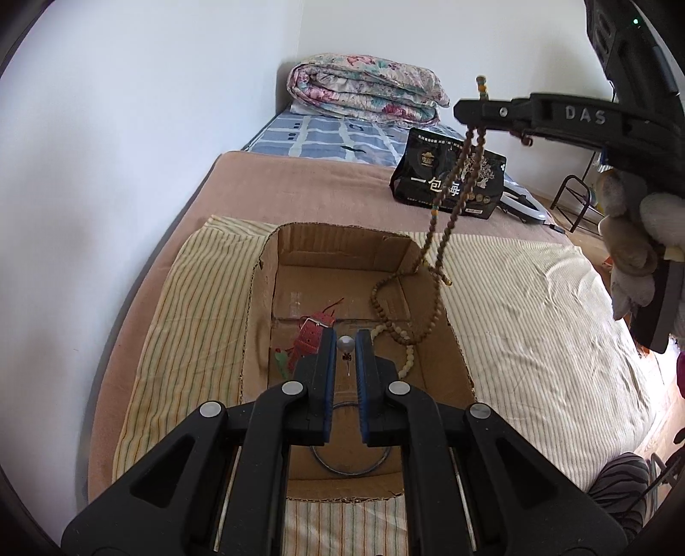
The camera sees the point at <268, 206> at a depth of 423mm.
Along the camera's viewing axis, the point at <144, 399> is 177mm out.
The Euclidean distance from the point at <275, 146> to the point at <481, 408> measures 771mm.
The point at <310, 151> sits 669mm from the camera.
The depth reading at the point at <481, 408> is 64mm.
